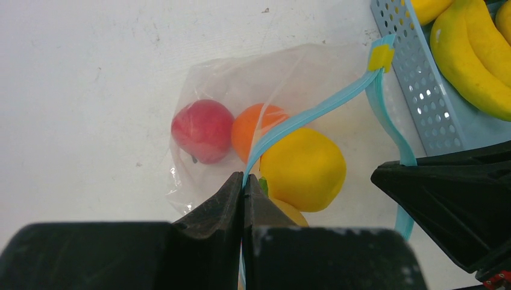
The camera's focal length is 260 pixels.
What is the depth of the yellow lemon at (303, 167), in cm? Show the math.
True size ≈ 6.5 cm
Opposite edges: (287, 203), (319, 133)
Size in the image = sqrt((319 - 287)^2 + (203 - 133)^2) = 77 px
Distance = focal length * true size / size in the image = 260 * 6.5 / 77 = 21.9 cm
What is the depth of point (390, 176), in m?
0.183
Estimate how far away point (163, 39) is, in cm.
37.4
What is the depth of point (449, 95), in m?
0.340
